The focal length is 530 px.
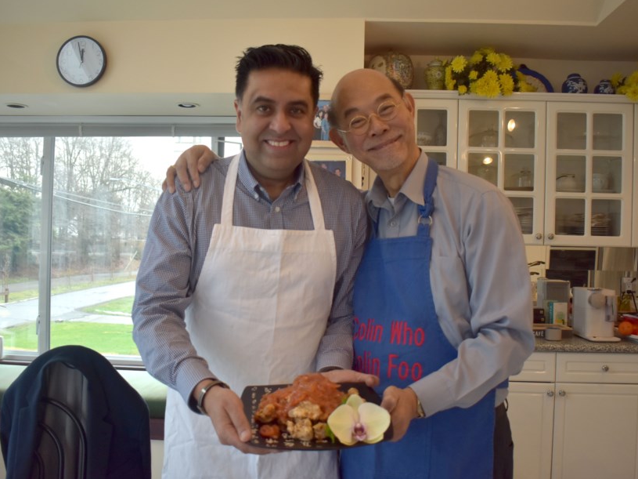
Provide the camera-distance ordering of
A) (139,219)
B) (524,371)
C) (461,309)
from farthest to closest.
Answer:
(139,219) > (524,371) > (461,309)

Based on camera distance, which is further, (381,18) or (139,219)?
(139,219)

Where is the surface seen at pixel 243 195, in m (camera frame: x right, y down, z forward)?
(-0.20, -0.11, 1.38)

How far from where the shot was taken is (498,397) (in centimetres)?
136

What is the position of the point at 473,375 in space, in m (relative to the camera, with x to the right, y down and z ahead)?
(0.34, 0.30, 1.16)

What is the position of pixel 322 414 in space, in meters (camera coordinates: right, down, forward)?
(0.01, 0.34, 1.02)

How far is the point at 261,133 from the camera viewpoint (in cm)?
130

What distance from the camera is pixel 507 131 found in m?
3.14

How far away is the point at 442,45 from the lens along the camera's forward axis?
323 centimetres

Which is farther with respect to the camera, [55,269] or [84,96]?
[55,269]

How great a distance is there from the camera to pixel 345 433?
0.96m

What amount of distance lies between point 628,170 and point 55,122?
3662mm

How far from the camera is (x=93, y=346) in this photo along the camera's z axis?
3756 mm

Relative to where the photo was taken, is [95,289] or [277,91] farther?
[95,289]

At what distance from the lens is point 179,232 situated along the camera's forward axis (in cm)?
132

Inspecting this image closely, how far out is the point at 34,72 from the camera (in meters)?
3.01

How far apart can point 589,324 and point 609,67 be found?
5.53ft

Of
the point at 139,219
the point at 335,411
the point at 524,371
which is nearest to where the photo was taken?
the point at 335,411

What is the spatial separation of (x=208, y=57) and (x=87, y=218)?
1.54 metres

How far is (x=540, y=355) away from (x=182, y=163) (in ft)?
7.08

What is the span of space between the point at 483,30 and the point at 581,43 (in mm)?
644

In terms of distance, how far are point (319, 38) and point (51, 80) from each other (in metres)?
1.54

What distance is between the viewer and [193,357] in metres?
1.18
